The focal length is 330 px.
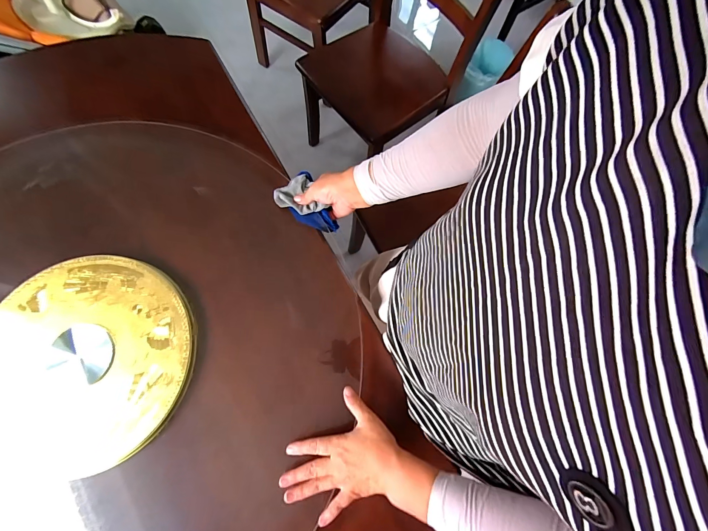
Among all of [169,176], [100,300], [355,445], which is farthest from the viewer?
[169,176]

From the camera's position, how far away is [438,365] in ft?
1.034

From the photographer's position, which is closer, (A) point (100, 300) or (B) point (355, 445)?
(B) point (355, 445)

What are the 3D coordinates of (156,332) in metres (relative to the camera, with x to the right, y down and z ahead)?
(-0.318, 0.108, 0.528)

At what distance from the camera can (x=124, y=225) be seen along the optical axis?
56.9 cm

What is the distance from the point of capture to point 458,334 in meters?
0.273

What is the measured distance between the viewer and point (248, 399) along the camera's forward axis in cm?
51.5

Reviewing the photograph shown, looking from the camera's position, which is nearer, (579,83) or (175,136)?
(579,83)

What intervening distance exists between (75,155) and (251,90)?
1.357m

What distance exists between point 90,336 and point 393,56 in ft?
4.117

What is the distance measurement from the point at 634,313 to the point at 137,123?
78.6 cm

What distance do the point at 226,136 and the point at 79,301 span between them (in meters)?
0.384

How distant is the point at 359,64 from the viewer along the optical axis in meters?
1.192

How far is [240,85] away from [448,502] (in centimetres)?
196.0

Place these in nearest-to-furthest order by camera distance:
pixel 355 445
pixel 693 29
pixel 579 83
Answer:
pixel 693 29, pixel 579 83, pixel 355 445

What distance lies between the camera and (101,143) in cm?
61.5

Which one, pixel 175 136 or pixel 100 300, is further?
pixel 175 136

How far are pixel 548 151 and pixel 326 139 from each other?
1.489 meters

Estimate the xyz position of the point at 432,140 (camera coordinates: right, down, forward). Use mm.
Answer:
(100, -159, 419)

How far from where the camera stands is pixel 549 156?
20.8 centimetres

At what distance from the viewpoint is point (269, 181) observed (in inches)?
24.38

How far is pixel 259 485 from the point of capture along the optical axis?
0.488 meters

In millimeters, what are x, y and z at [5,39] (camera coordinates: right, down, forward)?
(-1104, -715, 1040)
